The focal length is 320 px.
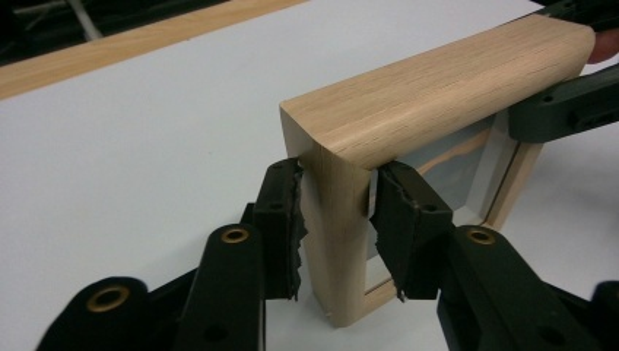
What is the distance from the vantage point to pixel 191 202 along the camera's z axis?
0.708 feet

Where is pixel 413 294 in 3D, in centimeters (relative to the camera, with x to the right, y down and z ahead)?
(2.5, 2.9, 7.7)

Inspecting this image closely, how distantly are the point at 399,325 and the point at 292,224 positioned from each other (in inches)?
5.04

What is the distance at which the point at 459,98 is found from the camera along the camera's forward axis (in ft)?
0.30

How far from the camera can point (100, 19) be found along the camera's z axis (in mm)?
1551

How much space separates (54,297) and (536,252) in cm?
28.8

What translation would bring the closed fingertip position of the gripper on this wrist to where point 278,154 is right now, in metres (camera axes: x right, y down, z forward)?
(-0.034, -0.024, 0.131)

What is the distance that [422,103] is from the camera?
0.09 meters

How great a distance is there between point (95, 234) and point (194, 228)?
0.203ft

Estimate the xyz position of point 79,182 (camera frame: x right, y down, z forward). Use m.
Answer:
(-0.163, 0.004, 0.223)

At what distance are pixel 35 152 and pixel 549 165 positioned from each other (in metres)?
0.39

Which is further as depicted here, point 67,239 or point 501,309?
point 67,239

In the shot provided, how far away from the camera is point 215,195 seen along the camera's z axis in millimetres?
220

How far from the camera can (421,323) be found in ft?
0.56

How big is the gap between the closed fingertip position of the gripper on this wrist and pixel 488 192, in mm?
96

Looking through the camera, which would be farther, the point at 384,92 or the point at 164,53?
the point at 164,53

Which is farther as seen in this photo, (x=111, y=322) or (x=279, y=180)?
(x=279, y=180)

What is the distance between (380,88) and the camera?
9.6 centimetres

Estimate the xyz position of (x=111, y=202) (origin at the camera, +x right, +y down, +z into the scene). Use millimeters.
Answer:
(-134, 18, 213)

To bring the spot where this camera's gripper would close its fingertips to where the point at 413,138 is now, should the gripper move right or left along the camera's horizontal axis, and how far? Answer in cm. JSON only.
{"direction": "right", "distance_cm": 1.9}

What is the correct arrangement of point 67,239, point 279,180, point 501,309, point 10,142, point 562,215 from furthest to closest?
1. point 10,142
2. point 562,215
3. point 67,239
4. point 279,180
5. point 501,309

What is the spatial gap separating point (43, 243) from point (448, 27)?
433mm

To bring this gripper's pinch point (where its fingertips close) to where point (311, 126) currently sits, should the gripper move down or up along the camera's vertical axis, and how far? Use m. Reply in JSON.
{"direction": "up", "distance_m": 0.021}

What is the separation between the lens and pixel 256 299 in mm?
54

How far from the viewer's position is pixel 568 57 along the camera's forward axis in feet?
0.38

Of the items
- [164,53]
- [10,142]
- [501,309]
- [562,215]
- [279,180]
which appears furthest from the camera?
[164,53]

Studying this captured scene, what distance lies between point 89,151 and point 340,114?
9.18 inches
